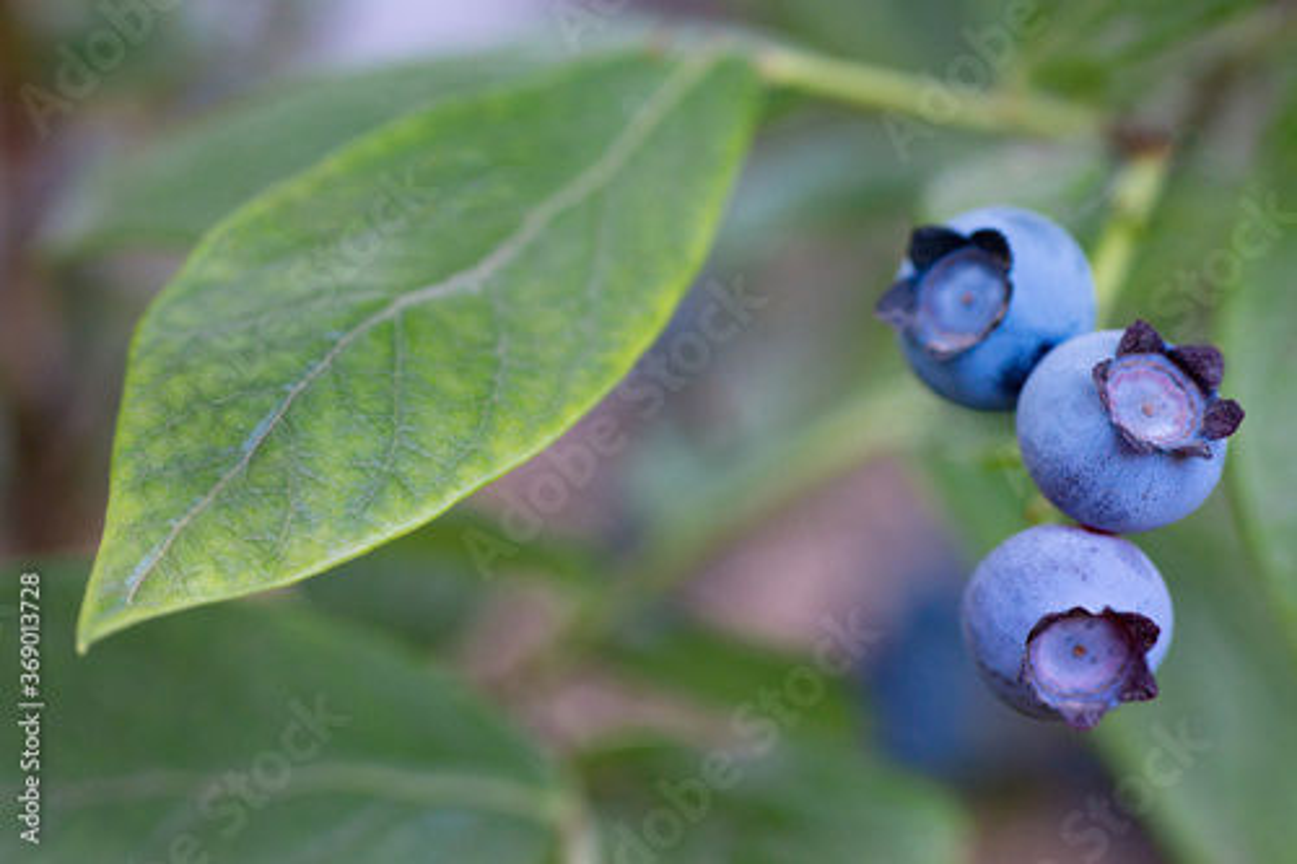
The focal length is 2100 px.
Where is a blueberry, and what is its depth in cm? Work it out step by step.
Location: (1067, 624)
Endpoints: (966, 598), (1166, 649)
Apparent size = √((1166 − 966)² + (649 − 598)²) = 206 px
Actual size ≈ 1.2 cm
Depth = focal length × actual size / apparent size = 2100 × 1.2 / 206 = 12.2 cm
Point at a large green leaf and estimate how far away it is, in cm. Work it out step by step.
Location: (408, 325)
Endpoints: (81, 621), (750, 71)
Apparent size = √((750 − 81)² + (621 − 71)²) = 866 px
Actual size ≈ 5.6 cm
Depth = focal length × actual size / apparent size = 2100 × 5.6 / 866 = 13.6 cm
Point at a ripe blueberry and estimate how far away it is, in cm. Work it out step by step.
Location: (987, 302)
Endpoints: (909, 361), (1072, 240)
Apparent size = √((1072 − 909)² + (361 − 240)²) = 203 px
Actual size ≈ 1.3 cm
Depth = focal length × actual size / apparent size = 2100 × 1.3 / 203 = 13.4 cm
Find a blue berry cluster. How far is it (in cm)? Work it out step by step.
Location: (1075, 452)
Endpoints: (1007, 208), (1121, 701)
Apparent size = √((1121 − 1007)² + (701 − 208)²) = 506 px
Actual size ≈ 3.0 cm
Depth = focal length × actual size / apparent size = 2100 × 3.0 / 506 = 12.5 cm
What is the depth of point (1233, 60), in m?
0.178
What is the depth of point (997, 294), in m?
0.133
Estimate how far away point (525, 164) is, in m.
0.152
